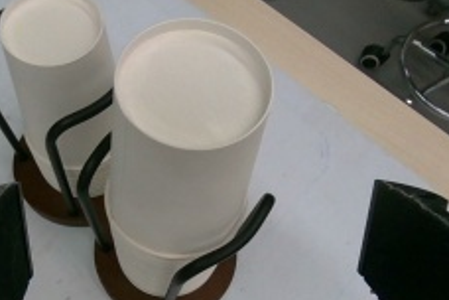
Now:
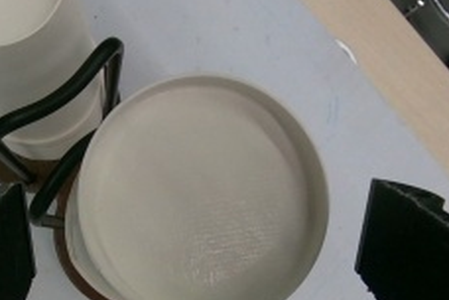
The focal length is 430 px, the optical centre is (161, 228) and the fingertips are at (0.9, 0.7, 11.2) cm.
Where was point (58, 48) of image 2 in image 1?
[95, 76]
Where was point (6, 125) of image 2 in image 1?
[58, 127]
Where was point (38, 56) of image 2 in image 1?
[83, 78]
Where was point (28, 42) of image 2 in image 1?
[76, 64]
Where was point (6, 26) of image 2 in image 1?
[63, 52]
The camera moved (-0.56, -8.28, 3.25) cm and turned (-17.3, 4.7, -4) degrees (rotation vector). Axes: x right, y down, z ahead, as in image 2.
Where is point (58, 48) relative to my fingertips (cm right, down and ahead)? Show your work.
In image 1: (95, 76)
Lens distortion: small
Without the rotation = (95, 76) rotated by (17.3, -4.7, 4) degrees = (61, -105)
Parallax in y = -105 − 48 = -153 px
Pixels from centre = -105 − 228 = -333 px
Depth = (focal length × move down − pixels from centre × move ahead) ÷ parallax = (430 × (-8.28) − (-333) × 3.25) ÷ (-153) = (-3560.4 − (-1082.25)) ÷ (-153) = -2478.15 ÷ (-153) = 16.2 cm
Right of the camera = (x − centre x) × depth ÷ focal length = (58 − 161) × 16.2 ÷ 430 = -3.9 cm
Down from the camera = (y − centre y) × depth ÷ focal length = (48 − 228) × 16.2 ÷ 430 = -6.8 cm
Offset = (right, down, depth) − fingertips = (-3.9, -6.8, 16.2) − (0.9, 0.7, 11.2) = (-4.8, -7.5, 5.0) cm
If I closed now, would that point be between the fingertips? no
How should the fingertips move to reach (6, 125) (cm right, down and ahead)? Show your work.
In image 1: (58, 127)
Lens distortion: small
Without the rotation = (58, 127) rotated by (17.3, -4.7, 4) degrees = (16, -40)
Parallax in y = -40 − 125 = -165 px
Pixels from centre = -40 − 228 = -268 px
Depth = (focal length × move down − pixels from centre × move ahead) ÷ parallax = (430 × (-8.28) − (-268) × 3.25) ÷ (-165) = (-3560.4 − (-871)) ÷ (-165) = -2689.4 ÷ (-165) = 16.3 cm
Right of the camera = (x − centre x) × depth ÷ focal length = (6 − 161) × 16.3 ÷ 430 = -5.9 cm
Down from the camera = (y − centre y) × depth ÷ focal length = (125 − 228) × 16.3 ÷ 430 = -3.9 cm
Offset = (right, down, depth) − fingertips = (-5.9, -3.9, 16.3) − (0.9, 0.7, 11.2) = (-6.8, -4.6, 5.1) cm
If I closed now, would that point be between the fingertips? no
